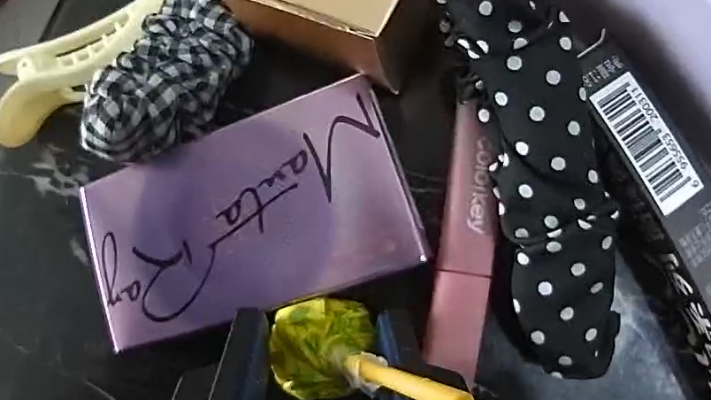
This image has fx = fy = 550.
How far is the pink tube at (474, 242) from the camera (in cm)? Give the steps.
True size ≈ 1.3 cm
Edges: (440, 237), (495, 245)
Apparent size = √((495 − 440)² + (245 − 237)²) = 56 px
Distance = focal length × true size ÷ apparent size = 550 × 1.3 ÷ 56 = 12.8 cm
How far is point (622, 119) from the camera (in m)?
0.11
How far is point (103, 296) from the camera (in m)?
0.14
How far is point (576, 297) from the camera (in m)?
0.11
